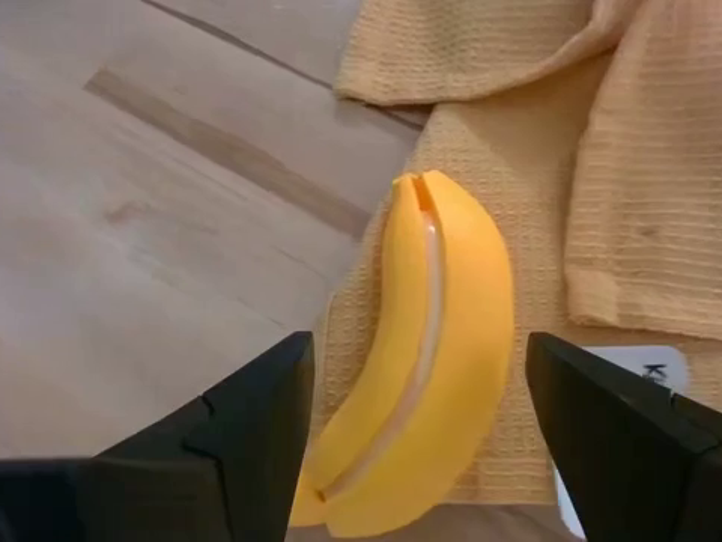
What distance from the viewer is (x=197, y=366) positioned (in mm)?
155

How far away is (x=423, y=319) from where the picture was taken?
0.380 feet

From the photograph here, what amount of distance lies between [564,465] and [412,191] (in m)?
0.075

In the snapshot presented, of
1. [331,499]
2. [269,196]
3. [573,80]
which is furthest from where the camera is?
[269,196]

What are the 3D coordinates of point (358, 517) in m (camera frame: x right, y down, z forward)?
(0.000, 0.055, 0.110)

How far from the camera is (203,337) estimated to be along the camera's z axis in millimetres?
158

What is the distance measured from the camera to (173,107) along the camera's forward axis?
186mm

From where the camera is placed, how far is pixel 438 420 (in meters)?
0.111

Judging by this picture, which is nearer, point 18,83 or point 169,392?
point 169,392

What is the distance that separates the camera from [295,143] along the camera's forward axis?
173 mm

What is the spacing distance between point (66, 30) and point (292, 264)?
0.474 feet

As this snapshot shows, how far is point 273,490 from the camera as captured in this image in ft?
0.269

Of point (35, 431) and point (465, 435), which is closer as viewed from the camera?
point (465, 435)

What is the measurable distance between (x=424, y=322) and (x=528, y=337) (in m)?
0.031

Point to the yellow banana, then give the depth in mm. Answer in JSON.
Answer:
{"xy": [418, 354], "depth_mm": 114}

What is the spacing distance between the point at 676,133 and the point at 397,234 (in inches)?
3.29

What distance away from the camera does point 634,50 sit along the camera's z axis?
12.9 cm

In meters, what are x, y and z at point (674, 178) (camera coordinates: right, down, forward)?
(0.088, -0.026, 0.132)
